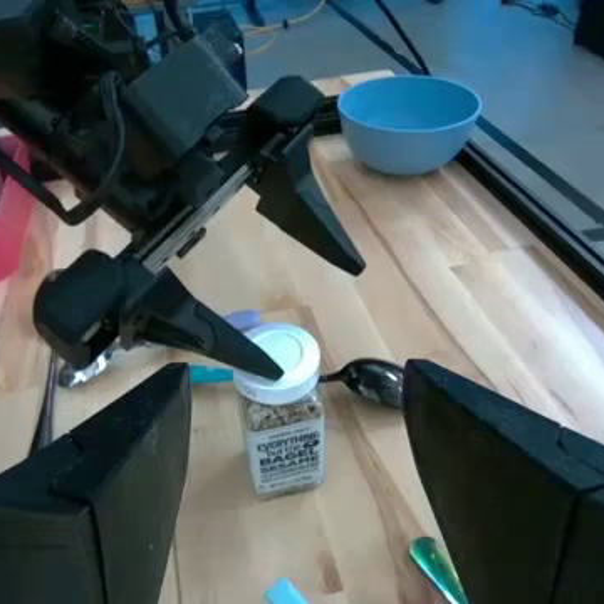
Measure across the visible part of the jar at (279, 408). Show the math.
Physical size: about 4.0 cm
Opposite edges: (242, 412), (323, 405)
Apparent size = sqrt((323 - 242)^2 + (412 - 405)^2) = 81 px
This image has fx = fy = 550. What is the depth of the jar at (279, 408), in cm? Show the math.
Distance from the camera = focal length * physical size / apparent size = 550 * 4.0 / 81 = 27.2 cm
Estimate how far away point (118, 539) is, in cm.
6.6
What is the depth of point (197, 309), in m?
0.245
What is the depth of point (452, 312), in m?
0.440
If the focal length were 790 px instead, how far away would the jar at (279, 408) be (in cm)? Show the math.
Distance from the camera = focal length * physical size / apparent size = 790 * 4.0 / 81 = 39.0 cm
